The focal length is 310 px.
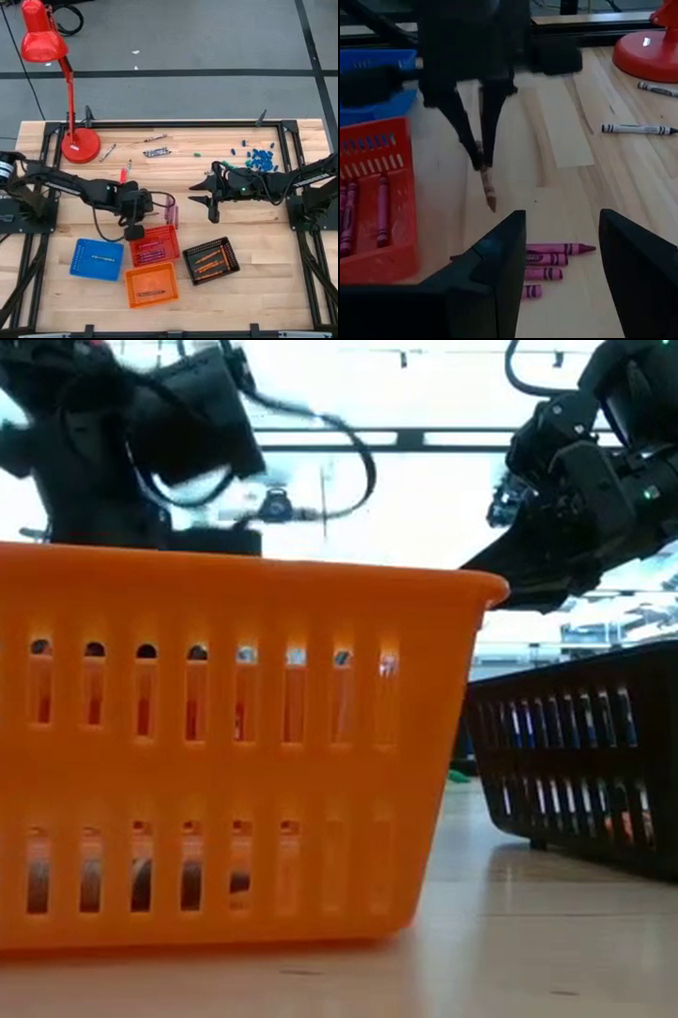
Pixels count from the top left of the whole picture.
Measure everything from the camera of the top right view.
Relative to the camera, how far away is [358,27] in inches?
24.16

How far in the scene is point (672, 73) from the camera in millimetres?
422

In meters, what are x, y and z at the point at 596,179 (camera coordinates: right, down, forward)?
(0.089, 0.010, 0.300)

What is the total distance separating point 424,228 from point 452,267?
216mm

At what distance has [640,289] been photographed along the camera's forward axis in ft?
0.233

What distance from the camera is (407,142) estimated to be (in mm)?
293

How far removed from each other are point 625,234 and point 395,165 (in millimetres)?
280

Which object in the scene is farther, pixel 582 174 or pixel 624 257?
pixel 582 174

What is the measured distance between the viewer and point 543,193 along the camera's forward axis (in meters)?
0.291

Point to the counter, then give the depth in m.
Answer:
(607, 149), 0.332 m

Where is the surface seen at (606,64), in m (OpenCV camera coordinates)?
(0.159, -0.171, 0.485)

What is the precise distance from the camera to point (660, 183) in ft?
0.951

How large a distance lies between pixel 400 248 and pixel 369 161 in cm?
14.7

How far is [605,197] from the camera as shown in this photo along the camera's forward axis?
0.282 metres

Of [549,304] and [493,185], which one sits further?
[493,185]

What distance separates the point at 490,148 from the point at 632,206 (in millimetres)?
140

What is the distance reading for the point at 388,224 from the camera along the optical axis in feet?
0.897

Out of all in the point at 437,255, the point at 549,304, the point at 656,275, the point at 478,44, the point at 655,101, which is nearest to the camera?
the point at 656,275
